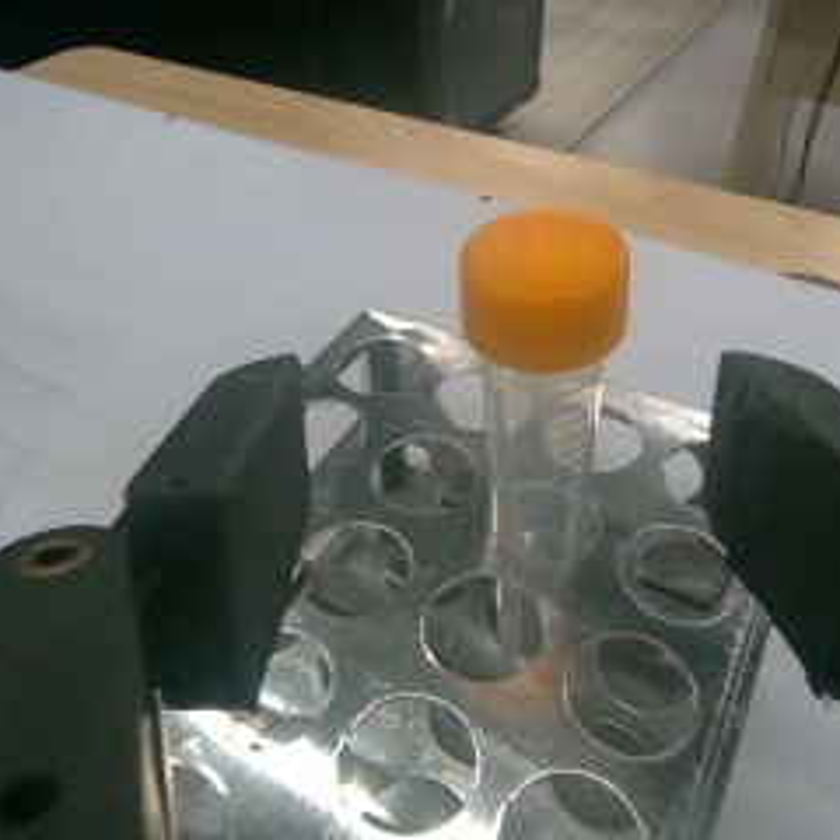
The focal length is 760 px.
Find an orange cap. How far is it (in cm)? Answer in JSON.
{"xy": [544, 257], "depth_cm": 9.1}
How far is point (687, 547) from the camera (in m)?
0.13
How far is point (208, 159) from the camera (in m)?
0.39
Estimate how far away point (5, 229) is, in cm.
34.2
